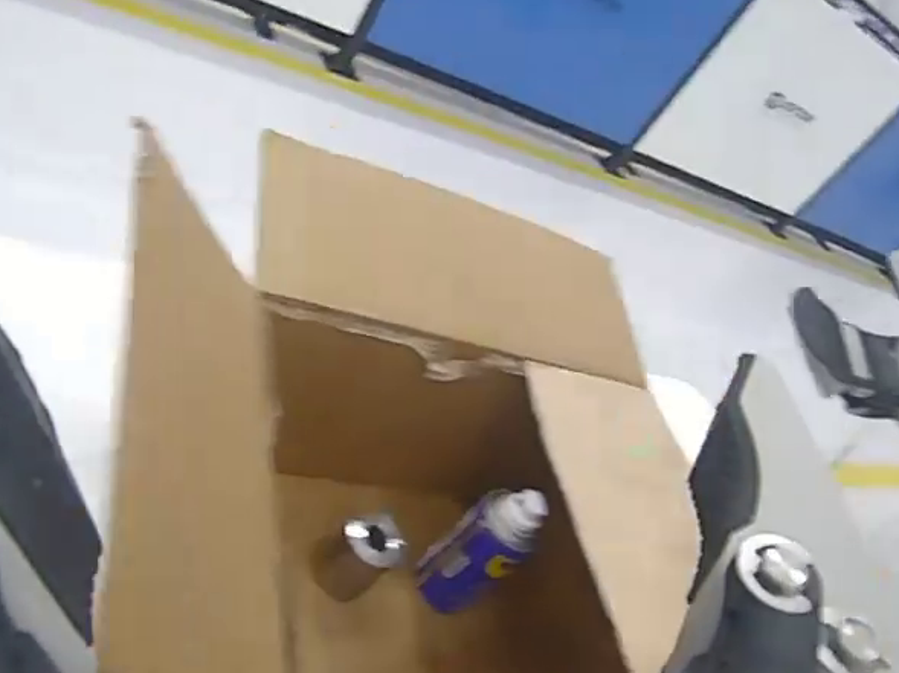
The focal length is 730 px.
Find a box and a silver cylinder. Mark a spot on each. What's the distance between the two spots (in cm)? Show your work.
Box: pixel (434, 374), depth ≈ 45.0 cm
Silver cylinder: pixel (362, 556), depth ≈ 44.5 cm
Gap across the image ≈ 11.9 cm
Depth gap = 45.0 - 44.5 = 0.5 cm
Total distance = √(gap across the image² + depth gap²) = √(11.9² + 0.5²) = 11.9 cm
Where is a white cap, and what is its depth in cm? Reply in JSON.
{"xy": [522, 511], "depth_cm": 44.8}
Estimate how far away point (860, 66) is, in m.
3.424
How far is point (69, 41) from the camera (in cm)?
193.3
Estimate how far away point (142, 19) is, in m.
2.219
